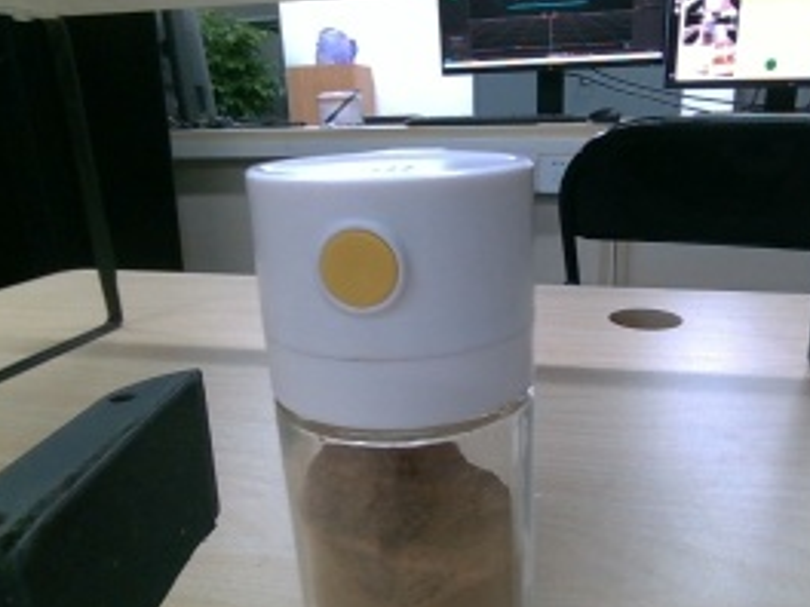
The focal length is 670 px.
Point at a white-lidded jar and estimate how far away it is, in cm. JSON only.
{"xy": [391, 228], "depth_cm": 11.6}
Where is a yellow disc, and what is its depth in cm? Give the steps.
Location: (357, 255)
Opposite edges: (320, 269), (397, 269)
Size in pixels = 397 - 320 = 77 px
Physical size ~ 1.4 cm
Depth = focal length * physical size / size in pixels = 670 * 1.4 / 77 = 12.2 cm
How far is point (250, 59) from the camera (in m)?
4.240
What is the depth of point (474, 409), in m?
0.134
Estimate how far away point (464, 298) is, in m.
0.124
